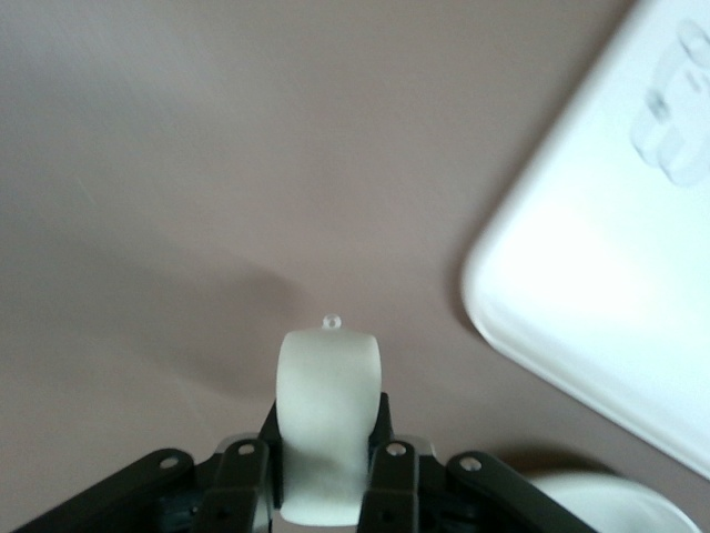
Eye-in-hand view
Seen from the camera, the spot at pixel (174,465) lies at a depth of eleven centimetres.
Seen from the camera, the spot at pixel (436,311) lies at a depth of twenty-two centimetres.
Seen from the camera, the spot at pixel (82,198) lies at a depth of nineteen centimetres.
Seen from the camera, the spot at pixel (144,198) lies at a depth of nineteen centimetres.
Seen from the camera, the spot at pixel (498,57) lies at a depth of twenty centimetres.
Seen from the camera, the spot at pixel (160,235) lies at a depth of twenty centimetres.
The distance from the camera to the spot at pixel (347,228) comes out to twenty-one centimetres.
